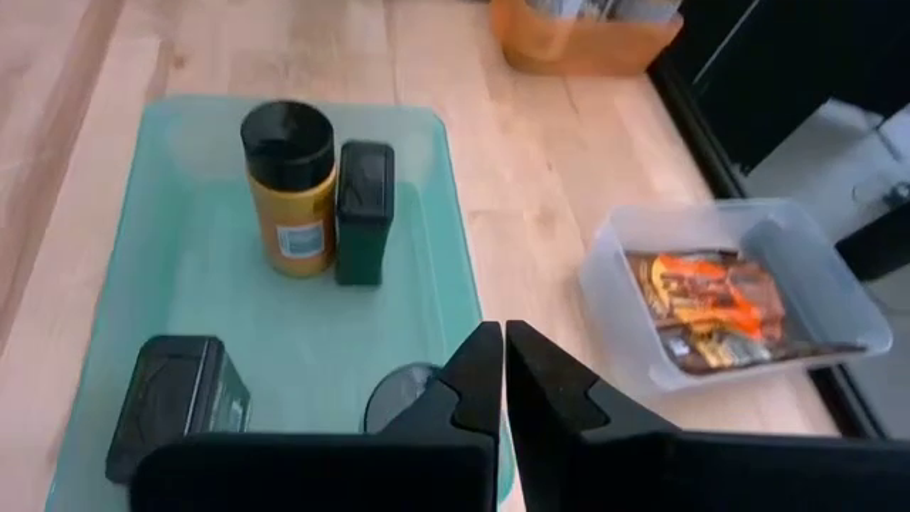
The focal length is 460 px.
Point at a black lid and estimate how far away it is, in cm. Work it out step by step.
Location: (286, 128)
Opposite edges: (243, 146), (333, 146)
Size in pixels = 333 − 243 = 90 px
True size ≈ 4.2 cm
Depth = focal length × true size / size in pixels = 460 × 4.2 / 90 = 21.5 cm
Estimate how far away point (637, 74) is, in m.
0.520
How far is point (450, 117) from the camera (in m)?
0.423
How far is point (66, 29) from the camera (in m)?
0.377
